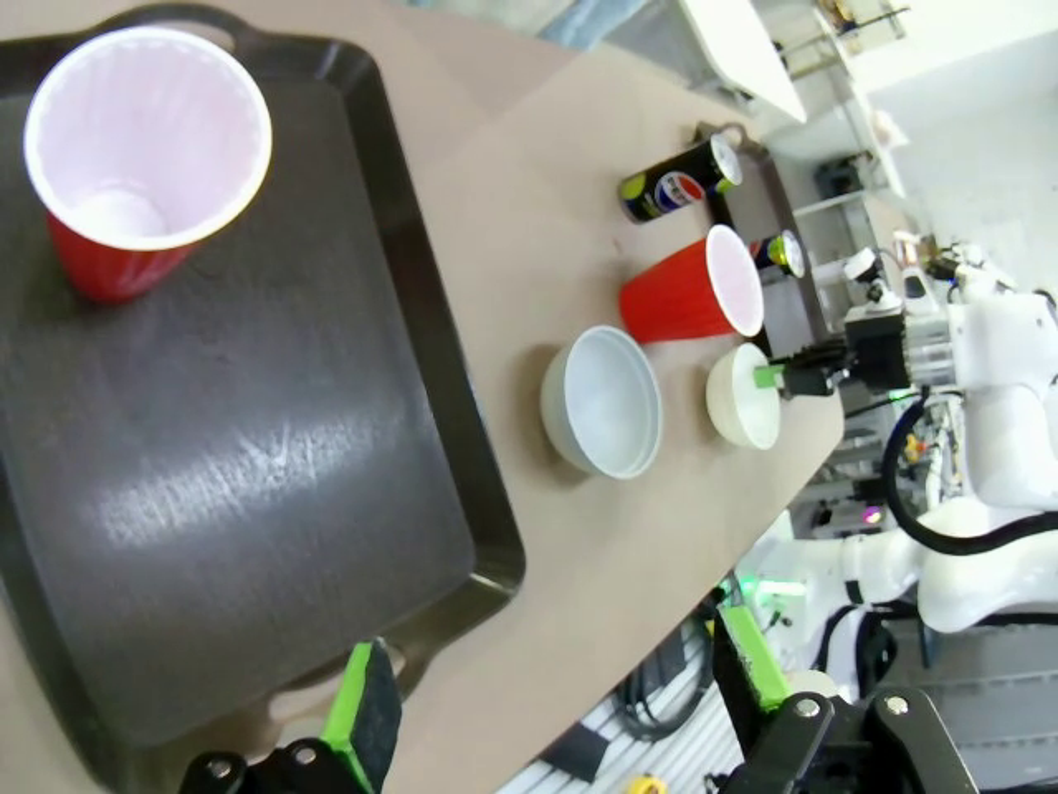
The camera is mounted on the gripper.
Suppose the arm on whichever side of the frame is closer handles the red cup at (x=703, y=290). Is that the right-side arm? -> yes
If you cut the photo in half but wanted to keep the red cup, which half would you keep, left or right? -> right
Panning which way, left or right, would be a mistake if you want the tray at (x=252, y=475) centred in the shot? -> right
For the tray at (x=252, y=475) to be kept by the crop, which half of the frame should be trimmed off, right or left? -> right
